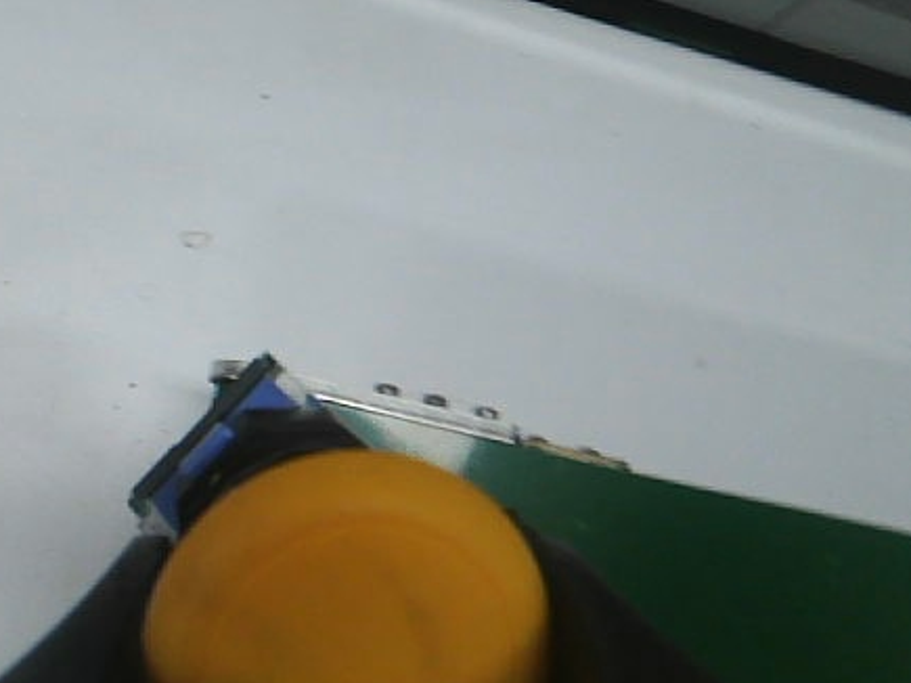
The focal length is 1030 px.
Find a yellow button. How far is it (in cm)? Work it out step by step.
Pixel: (346, 625)
Edges: (147, 657), (543, 657)
Size in the image = 543 − 147 = 396 px
True size ≈ 3.6 cm
Distance = focal length × true size ÷ size in the image = 1030 × 3.6 ÷ 396 = 9.4 cm
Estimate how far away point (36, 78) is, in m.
0.33
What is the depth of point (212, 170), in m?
0.33
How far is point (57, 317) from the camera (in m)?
0.32
